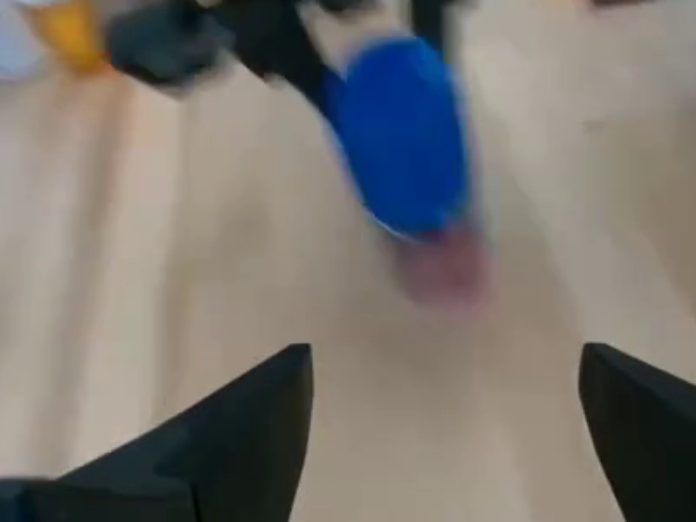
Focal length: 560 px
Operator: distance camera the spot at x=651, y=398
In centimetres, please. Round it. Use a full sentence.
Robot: The spot at x=651, y=398 appears at a camera distance of 8cm.
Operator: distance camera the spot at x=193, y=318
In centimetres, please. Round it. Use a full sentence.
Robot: The spot at x=193, y=318 appears at a camera distance of 29cm.
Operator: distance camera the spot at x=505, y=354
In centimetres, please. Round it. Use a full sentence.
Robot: The spot at x=505, y=354 appears at a camera distance of 24cm.
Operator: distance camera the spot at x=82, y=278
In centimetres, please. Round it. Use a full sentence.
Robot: The spot at x=82, y=278 appears at a camera distance of 31cm.
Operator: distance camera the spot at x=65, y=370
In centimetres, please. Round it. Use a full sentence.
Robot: The spot at x=65, y=370 appears at a camera distance of 28cm.
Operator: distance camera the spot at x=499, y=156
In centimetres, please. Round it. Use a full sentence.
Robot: The spot at x=499, y=156 appears at a camera distance of 31cm.
